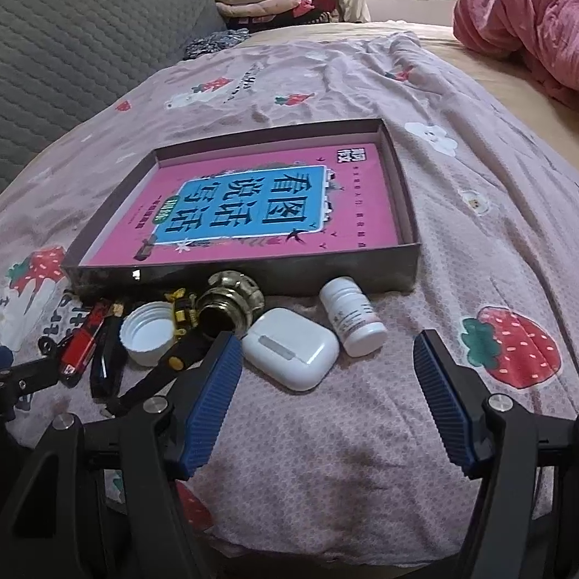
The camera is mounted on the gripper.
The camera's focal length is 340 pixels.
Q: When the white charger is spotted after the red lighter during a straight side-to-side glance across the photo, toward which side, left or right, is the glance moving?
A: Right.
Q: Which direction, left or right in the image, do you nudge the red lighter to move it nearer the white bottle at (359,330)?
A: Right.
